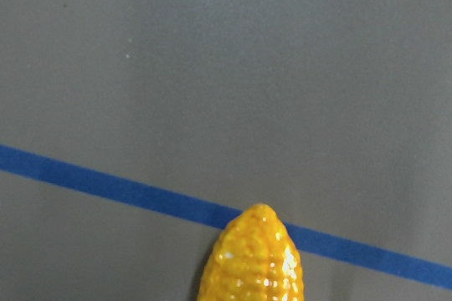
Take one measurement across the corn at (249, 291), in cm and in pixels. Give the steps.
Physical span ≈ 3.6 cm
Opposite edges: (201, 284), (303, 299)
Apparent span = √((303 − 201)² + (299 − 284)²) = 103 px
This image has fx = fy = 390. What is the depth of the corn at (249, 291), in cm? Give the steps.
Distance = focal length × physical span ÷ apparent span = 390 × 3.6 ÷ 103 = 13.6 cm
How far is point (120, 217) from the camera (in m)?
0.156
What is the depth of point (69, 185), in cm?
15.3
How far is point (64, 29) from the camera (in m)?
0.145
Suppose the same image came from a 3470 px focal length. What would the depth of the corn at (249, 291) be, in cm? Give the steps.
Distance = focal length × physical span ÷ apparent span = 3470 × 3.6 ÷ 103 = 121.3 cm
